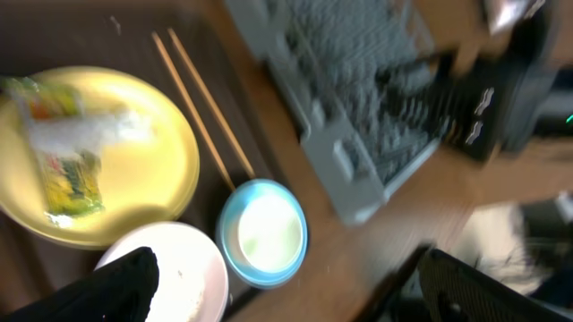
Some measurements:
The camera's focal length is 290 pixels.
The true width of the light-blue bowl is 0.121m.
Taking depth into account, the light-blue bowl at (257, 188) and the pale-yellow plate at (148, 177) are 0.125m apart.
Along the camera's viewing axis, the light-blue bowl is 0.359m out.
